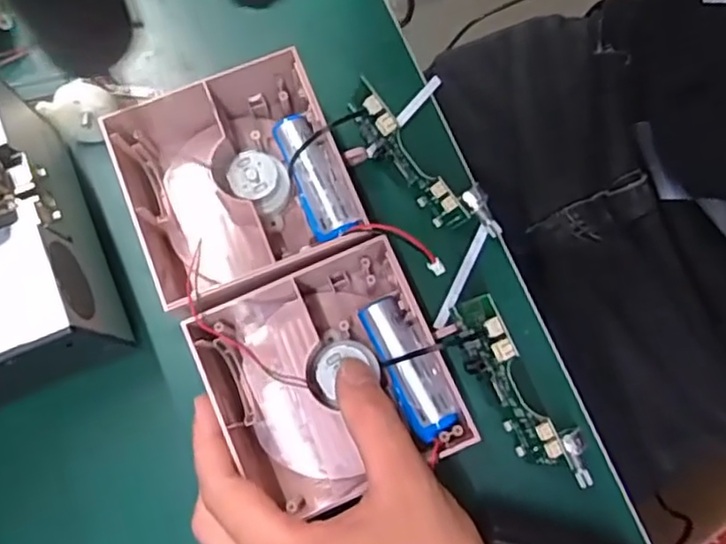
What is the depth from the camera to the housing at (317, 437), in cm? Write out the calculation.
Edge pixels: (260, 286), (359, 498)
Actual span parallel to the image plane ≈ 10.9 cm
Span in the image = √((359 − 260)² + (498 − 286)²) = 234 px
Focal length ≈ 660 px
Depth = focal length × actual span / span in the image = 660 × 10.9 / 234 = 30.7 cm
